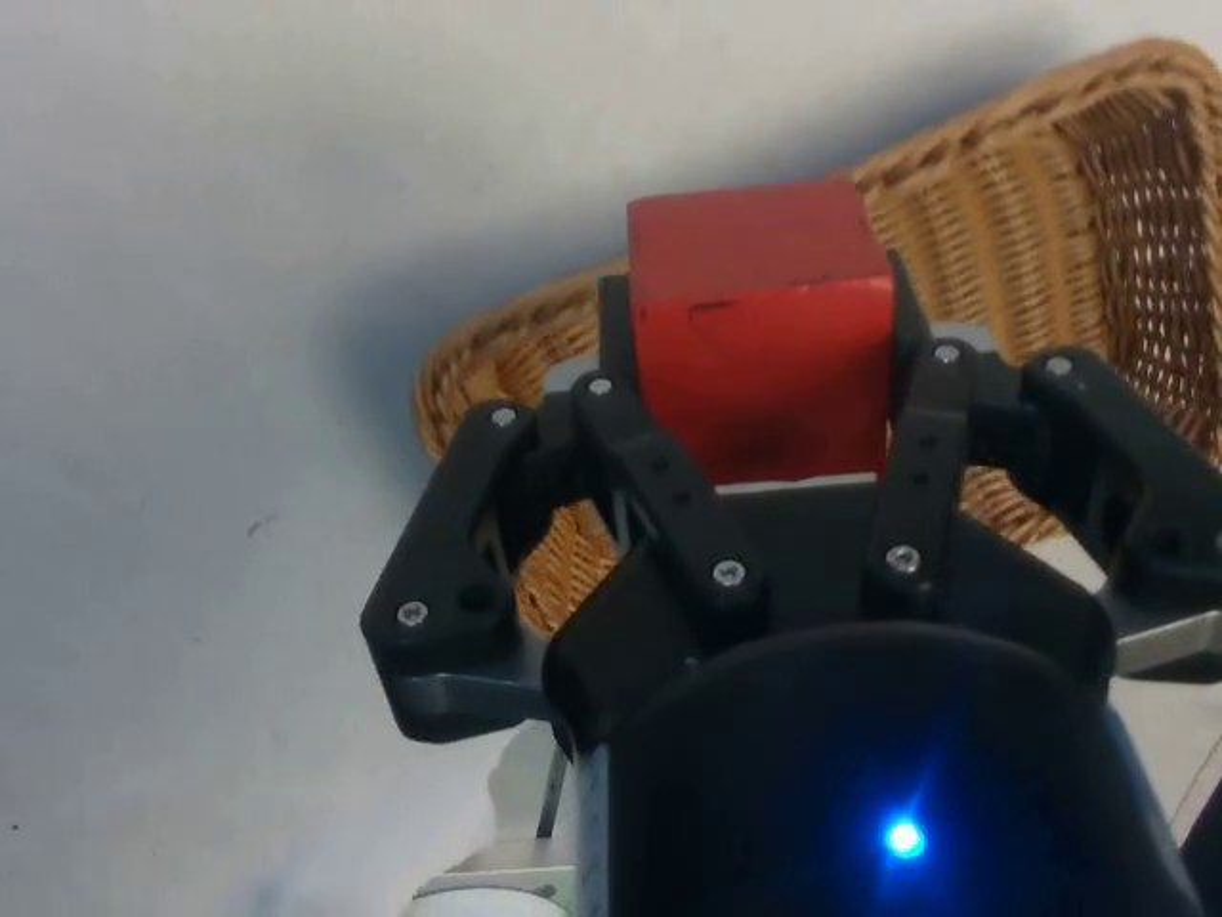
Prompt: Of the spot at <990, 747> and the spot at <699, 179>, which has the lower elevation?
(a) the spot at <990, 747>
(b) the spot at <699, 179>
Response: b

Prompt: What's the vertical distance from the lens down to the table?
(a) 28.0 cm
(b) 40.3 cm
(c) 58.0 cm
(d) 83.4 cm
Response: b

